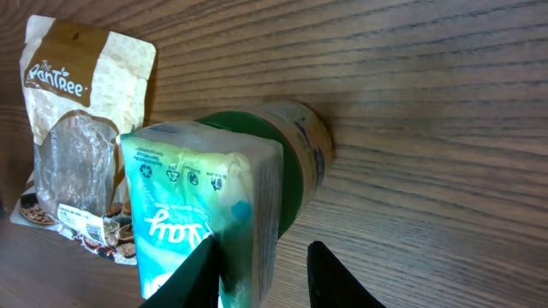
Operator: What's the depth to the teal packet at x=198, y=205?
A) 9cm
B) 1cm
C) 5cm
D) 2cm
Robot: A
Operator: Point x=66, y=219 closer than point x=443, y=26?
A) Yes
B) No
Robot: B
Operator: If you stretched a string from the teal packet at x=198, y=205 straight to point x=154, y=39, how long would it be?
A) 18cm
B) 35cm
Robot: A
Operator: What's the camera's distance to the green-capped jar at x=300, y=154?
A) 7cm
B) 23cm
C) 13cm
D) 42cm
Robot: C
